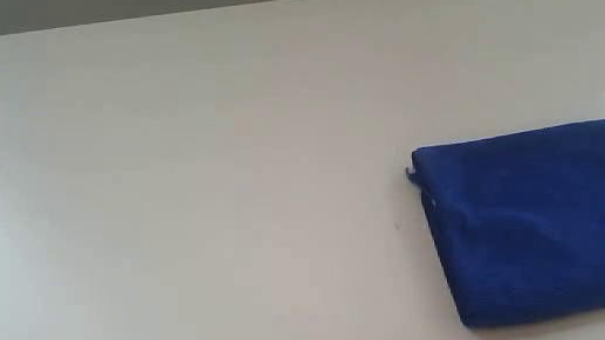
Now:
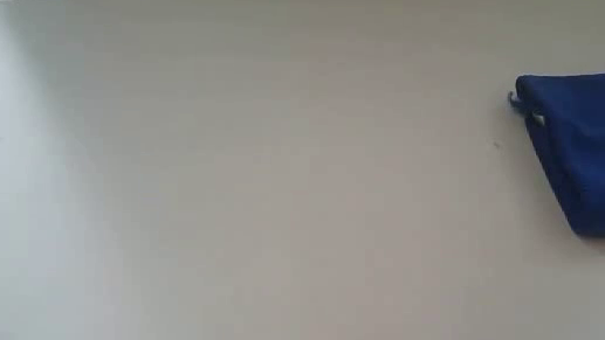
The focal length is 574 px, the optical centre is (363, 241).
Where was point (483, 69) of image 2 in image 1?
[382, 128]
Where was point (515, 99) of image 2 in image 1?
[412, 172]
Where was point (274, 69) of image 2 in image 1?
[184, 145]
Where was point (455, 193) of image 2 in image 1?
[364, 289]
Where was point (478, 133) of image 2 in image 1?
[380, 213]
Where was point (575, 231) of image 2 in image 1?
[464, 324]
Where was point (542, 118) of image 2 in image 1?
[433, 199]
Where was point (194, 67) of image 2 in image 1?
[104, 150]
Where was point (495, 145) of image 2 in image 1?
[396, 226]
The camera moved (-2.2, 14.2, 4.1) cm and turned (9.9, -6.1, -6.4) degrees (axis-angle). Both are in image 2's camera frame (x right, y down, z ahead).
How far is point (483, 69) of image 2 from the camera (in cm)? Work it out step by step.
Same point in image 1: (382, 128)
Lens distortion: small
Corrected for the turn = (382, 128) rotated by (-9.9, 6.1, 6.4) degrees = (450, 234)
Disparity in y = 234 - 69 = 165 px
Pixels from centre = 234 - 241 = -7 px
Depth = (focal length * move down - pixels from centre * move ahead) / disparity = (574 * 14.2 - (-7) * 4.1) / 165 = (8150.8 - (-28.7)) / 165 = 8179.5 / 165 = 49.6 cm
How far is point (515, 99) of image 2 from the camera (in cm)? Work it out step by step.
Same point in image 1: (412, 172)
Lens distortion: small
Corrected for the turn = (412, 172) rotated by (-9.9, 6.1, 6.4) degrees = (476, 281)
Disparity in y = 281 - 99 = 182 px
Pixels from centre = 281 - 241 = 40 px
Depth = (focal length * move down - pixels from centre * move ahead) / disparity = (574 * 14.2 - 40 * 4.1) / 182 = (8150.8 - 164) / 182 = 7986.8 / 182 = 43.9 cm
